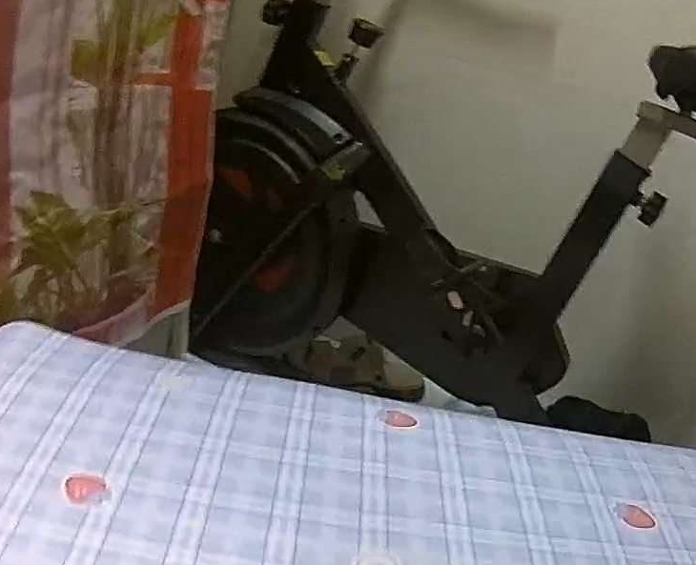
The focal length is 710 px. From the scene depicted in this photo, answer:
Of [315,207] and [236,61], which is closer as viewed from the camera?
[315,207]

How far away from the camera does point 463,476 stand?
17.37 inches

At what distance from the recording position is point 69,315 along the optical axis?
38.70 inches

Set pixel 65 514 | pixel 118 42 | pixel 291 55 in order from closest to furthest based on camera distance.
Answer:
1. pixel 65 514
2. pixel 118 42
3. pixel 291 55

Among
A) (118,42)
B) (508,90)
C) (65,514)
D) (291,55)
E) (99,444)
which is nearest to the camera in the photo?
(65,514)

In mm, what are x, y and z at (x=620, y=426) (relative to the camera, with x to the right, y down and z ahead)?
(522, 265, 1275)

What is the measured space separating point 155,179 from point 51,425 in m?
0.691

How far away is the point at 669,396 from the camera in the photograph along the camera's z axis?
4.258 feet

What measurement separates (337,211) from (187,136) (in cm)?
27.8

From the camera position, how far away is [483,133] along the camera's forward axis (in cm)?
133.2

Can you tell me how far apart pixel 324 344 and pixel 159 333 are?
1.029 feet

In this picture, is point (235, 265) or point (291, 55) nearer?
point (291, 55)

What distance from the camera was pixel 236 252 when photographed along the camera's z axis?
1284 mm

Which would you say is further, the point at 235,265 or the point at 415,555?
the point at 235,265

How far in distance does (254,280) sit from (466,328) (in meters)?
0.402

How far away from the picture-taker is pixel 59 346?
51.1cm

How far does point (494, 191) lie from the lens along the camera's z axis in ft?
4.429

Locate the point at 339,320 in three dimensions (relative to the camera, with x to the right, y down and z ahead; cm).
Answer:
(-1.6, 7.2, 136.0)

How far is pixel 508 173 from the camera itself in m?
1.326

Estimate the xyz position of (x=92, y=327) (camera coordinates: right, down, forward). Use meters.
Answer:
(-0.386, 0.056, 1.027)

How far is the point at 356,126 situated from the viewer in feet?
3.768

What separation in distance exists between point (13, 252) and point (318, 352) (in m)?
0.637

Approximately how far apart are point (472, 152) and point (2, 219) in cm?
86.2
